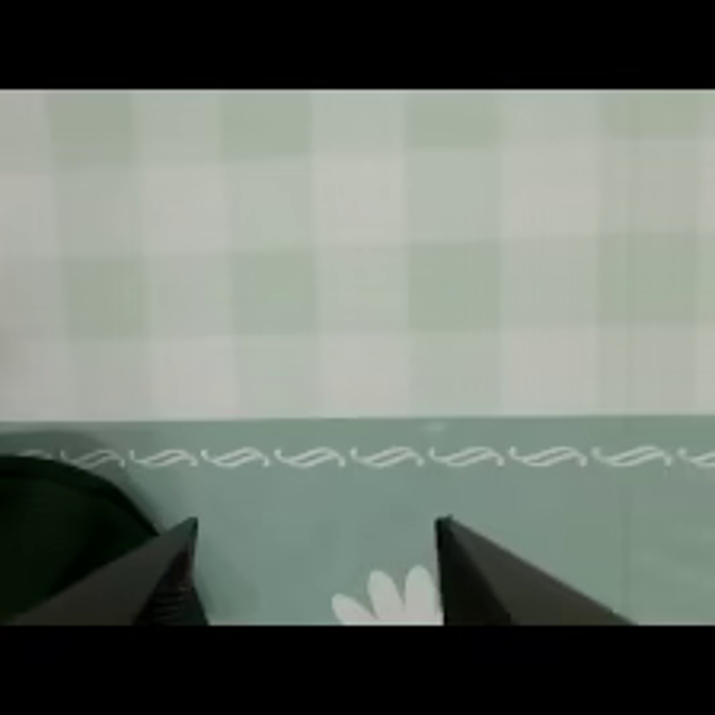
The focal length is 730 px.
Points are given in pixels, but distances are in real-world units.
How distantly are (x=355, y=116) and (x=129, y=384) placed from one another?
162mm

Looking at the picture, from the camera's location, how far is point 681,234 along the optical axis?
313 millimetres

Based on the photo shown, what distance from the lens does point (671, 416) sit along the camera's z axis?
0.323 meters

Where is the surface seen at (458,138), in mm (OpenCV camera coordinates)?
(64, -113, 319)

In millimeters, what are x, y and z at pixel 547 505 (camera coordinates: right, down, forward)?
(109, 49, 335)

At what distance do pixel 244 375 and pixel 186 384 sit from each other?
0.094 ft

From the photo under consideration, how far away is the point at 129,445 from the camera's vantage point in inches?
14.09

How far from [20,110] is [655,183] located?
0.285 metres

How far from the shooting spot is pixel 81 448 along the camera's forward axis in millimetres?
361

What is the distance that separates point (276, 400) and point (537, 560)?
0.143 metres

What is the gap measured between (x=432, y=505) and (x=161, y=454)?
13.2cm

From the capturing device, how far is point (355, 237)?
0.330 metres

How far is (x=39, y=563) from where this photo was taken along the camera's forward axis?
35.5cm

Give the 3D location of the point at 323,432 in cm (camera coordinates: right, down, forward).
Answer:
(0.7, 1.6, 34.4)

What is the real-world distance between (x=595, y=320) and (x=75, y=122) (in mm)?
252

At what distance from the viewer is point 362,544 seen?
0.347 m

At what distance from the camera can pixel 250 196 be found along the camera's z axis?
333 millimetres

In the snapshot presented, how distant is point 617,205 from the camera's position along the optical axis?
0.314 m
